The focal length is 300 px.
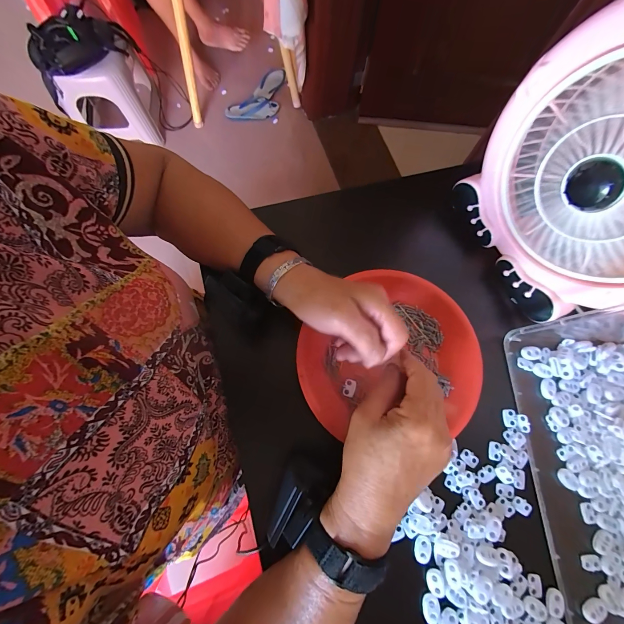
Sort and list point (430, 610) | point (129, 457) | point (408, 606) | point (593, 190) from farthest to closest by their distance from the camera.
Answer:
point (408, 606), point (430, 610), point (593, 190), point (129, 457)

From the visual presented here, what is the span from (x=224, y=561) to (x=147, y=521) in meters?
0.59

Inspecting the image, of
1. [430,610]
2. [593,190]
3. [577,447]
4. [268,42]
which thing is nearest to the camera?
[593,190]

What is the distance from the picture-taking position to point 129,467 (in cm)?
21.1

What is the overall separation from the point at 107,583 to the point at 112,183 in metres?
0.31

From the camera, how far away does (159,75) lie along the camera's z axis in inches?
49.50

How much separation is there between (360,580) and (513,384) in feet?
0.86

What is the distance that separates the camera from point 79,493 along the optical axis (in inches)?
7.26

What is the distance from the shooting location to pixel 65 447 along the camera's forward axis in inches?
7.36

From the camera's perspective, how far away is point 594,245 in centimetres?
27.9

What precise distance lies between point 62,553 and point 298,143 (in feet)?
4.98

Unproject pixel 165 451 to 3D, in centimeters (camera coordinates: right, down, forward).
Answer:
(-11.4, 10.9, 23.2)

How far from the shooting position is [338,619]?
0.22 metres

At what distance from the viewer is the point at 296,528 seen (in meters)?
0.24

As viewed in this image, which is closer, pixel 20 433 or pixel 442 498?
pixel 20 433

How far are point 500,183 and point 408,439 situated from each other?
0.30 metres

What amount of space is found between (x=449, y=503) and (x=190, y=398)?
0.920ft

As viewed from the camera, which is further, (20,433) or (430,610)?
(430,610)

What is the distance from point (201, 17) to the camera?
1214 millimetres

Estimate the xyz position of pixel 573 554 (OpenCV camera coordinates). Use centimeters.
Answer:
(26.2, 24.2, 29.7)

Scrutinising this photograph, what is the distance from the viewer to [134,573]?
219 millimetres

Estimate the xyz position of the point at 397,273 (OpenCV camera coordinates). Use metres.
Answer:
(0.099, -0.045, 0.345)

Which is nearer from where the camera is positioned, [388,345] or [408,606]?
[388,345]
